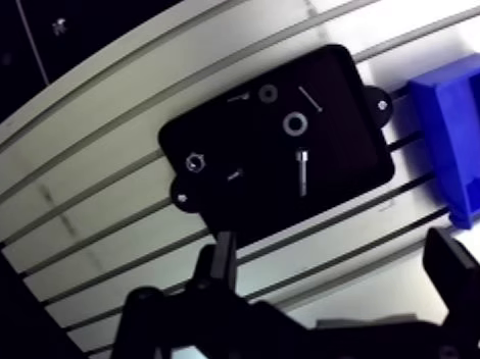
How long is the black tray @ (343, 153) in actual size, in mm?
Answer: 226 mm
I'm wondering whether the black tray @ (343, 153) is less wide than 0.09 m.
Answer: No
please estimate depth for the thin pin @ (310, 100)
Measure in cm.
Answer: 36.5 cm
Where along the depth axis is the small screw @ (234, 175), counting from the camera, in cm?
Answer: 38.9 cm
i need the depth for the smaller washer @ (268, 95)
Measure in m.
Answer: 0.364 m
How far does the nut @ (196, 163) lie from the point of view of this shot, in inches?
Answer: 15.1 in
